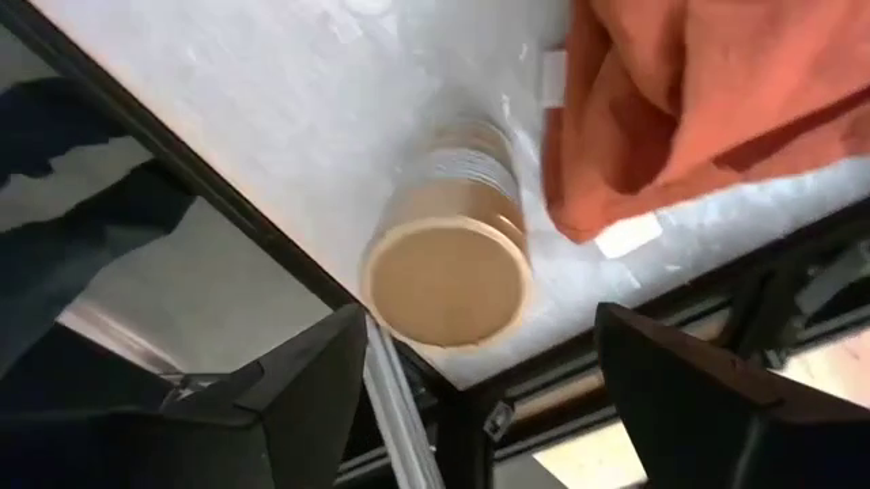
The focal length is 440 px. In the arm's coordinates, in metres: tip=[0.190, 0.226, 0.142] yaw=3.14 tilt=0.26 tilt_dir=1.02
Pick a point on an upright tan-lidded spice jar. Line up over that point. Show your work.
Upright tan-lidded spice jar: at (449, 277)
Going straight down, the gripper lands at: (491, 243)
Error right in the picture: about -0.013 m
Error up in the picture: about -0.015 m
Picture right, in the arm's axes = (cos(yaw), sin(yaw)) = (cos(3.14), sin(3.14)) = (-1.000, 0.002)
Picture up, in the arm's axes = (-sin(yaw), cos(yaw)) = (-0.002, -1.000)
Move = error right * picture right + error up * picture up = -0.013 * (-1.000, 0.002) + (-0.015) * (-0.002, -1.000) = (0.013, 0.015) m
Target = tip + move = (0.190, 0.226) + (0.013, 0.015) = (0.203, 0.241) m
Distance to move = sqrt(0.013^2 + 0.015^2) = 0.01985 m
Lined up already (within 0.02 m)? 0.01985 < 0.02, so yes
